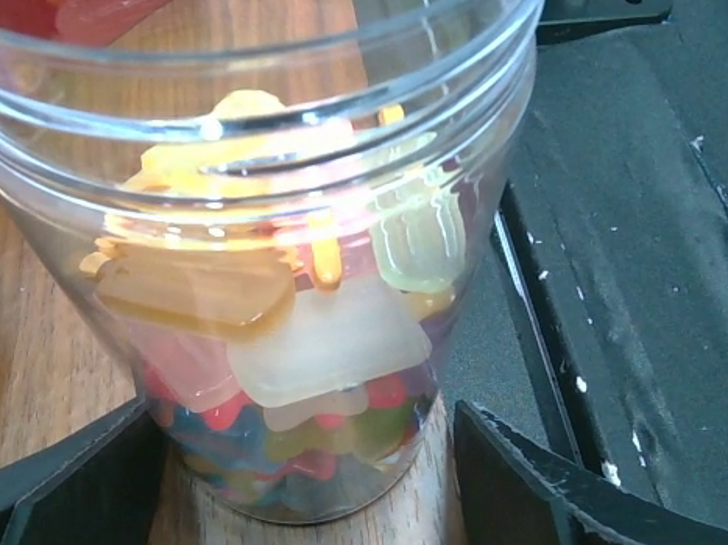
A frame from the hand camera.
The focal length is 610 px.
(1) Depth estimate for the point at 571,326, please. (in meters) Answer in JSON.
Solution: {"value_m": 0.164}
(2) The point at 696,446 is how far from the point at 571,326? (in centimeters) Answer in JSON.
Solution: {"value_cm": 4.1}
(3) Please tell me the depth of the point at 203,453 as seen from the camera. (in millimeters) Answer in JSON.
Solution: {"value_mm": 110}
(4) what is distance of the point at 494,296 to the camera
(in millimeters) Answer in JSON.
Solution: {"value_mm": 174}
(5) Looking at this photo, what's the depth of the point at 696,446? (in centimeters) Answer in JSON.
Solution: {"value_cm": 14.5}
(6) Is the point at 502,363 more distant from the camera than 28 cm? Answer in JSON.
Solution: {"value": false}
